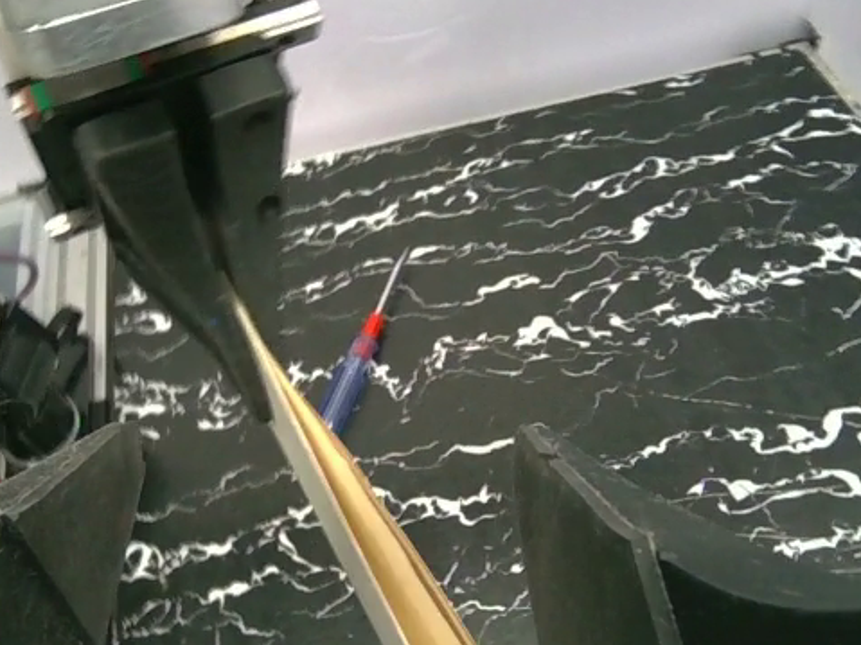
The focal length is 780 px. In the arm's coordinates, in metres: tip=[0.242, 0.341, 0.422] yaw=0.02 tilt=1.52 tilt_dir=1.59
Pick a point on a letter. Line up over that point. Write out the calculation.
Letter: at (372, 557)
Going straight down, the gripper lands at: (366, 566)
Error right in the image ≈ 0.002 m
Error up in the image ≈ 0.002 m
Image right, in the arm's axes = (cos(yaw), sin(yaw)) = (cos(0.02), sin(0.02)) = (1.000, 0.020)
Image up, in the arm's axes = (-sin(yaw), cos(yaw)) = (-0.020, 1.000)
Move = error right × image right + error up × image up = 0.002 × (1.000, 0.020) + 0.002 × (-0.020, 1.000) = (0.002, 0.002) m
Target = tip + move = (0.242, 0.341) + (0.002, 0.002) = (0.244, 0.343) m
Length of the move = √(0.002² + 0.002²) = 0.003 m
Already lined up (within 0.02 m)? 0.003 < 0.02, so yes
